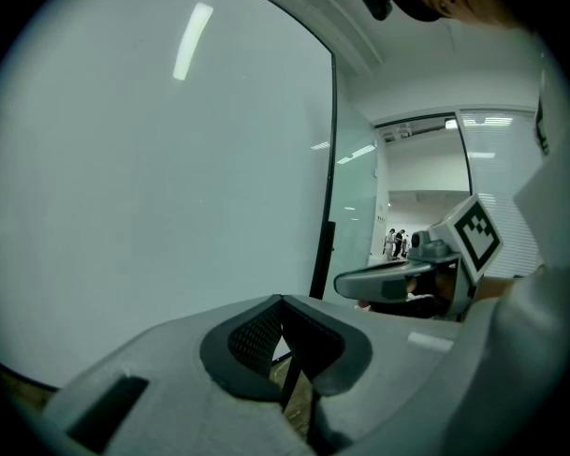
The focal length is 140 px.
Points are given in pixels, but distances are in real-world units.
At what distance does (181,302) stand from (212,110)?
1.071 feet

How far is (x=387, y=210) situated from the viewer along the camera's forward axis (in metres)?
2.481

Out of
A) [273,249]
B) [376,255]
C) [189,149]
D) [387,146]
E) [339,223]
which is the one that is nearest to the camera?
[189,149]

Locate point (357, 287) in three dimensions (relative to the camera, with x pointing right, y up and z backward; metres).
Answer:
(0.071, -0.059, -0.125)

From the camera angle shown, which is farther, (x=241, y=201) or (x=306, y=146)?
(x=306, y=146)

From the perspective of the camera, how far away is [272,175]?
26.5 cm

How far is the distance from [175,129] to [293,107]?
262 mm

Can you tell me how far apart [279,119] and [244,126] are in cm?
8.8

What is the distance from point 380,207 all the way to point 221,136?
8.682 feet

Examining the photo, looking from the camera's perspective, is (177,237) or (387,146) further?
(387,146)

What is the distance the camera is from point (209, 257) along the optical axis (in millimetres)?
211

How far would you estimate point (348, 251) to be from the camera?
1.068 meters

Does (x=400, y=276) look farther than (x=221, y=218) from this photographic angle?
No

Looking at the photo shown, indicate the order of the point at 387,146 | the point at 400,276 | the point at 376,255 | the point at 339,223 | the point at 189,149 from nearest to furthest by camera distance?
the point at 400,276 < the point at 189,149 < the point at 339,223 < the point at 376,255 < the point at 387,146

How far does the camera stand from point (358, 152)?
3.454 feet

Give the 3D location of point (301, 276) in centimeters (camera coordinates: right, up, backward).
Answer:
(4.3, -12.3, -34.4)

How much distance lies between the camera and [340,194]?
964 millimetres

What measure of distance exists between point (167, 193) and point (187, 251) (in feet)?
0.302

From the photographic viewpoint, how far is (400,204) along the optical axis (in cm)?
269.1

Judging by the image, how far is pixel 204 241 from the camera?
0.673 feet

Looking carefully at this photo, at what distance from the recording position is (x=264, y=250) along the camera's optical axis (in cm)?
27.3

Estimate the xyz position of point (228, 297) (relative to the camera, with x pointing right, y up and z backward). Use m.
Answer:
(-0.104, -0.129, -0.237)

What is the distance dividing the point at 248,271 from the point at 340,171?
3.159 feet
